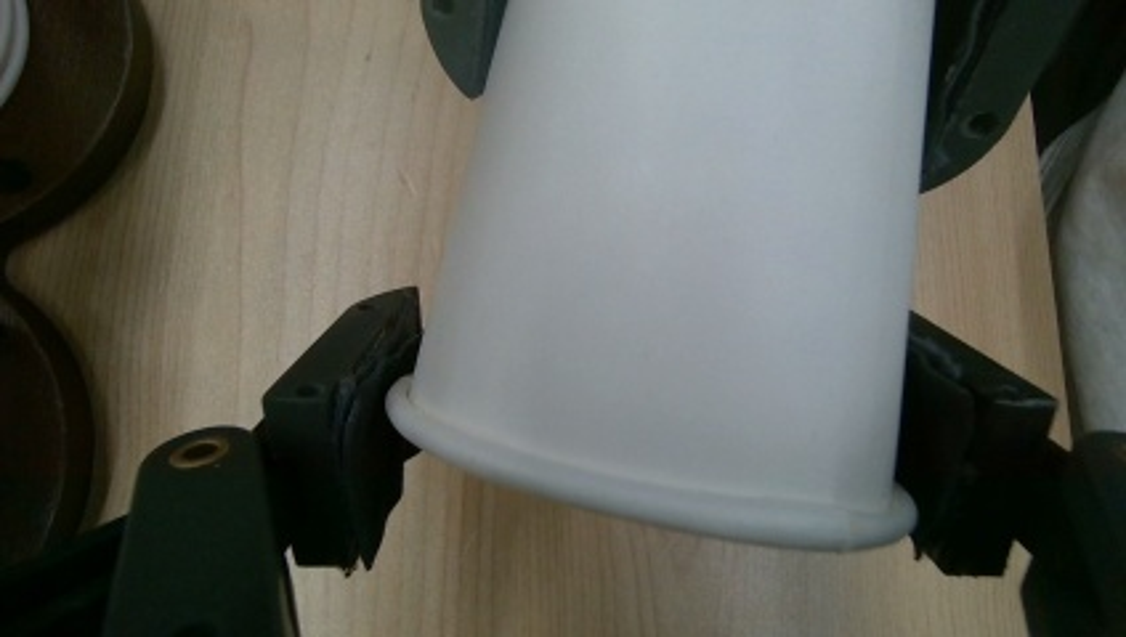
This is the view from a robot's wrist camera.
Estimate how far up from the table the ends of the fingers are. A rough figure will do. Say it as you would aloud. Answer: five centimetres
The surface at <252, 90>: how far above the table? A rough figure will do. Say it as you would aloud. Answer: zero centimetres
